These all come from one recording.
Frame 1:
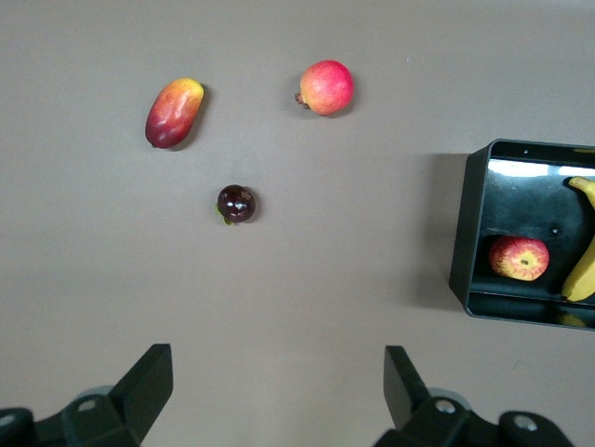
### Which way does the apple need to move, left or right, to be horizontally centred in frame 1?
Left

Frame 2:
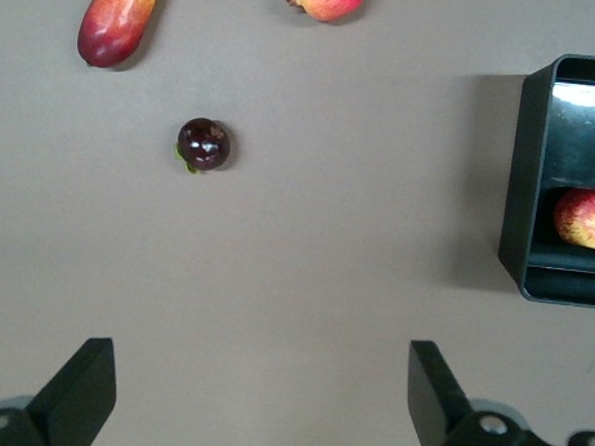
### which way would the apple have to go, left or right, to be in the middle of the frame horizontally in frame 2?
Left

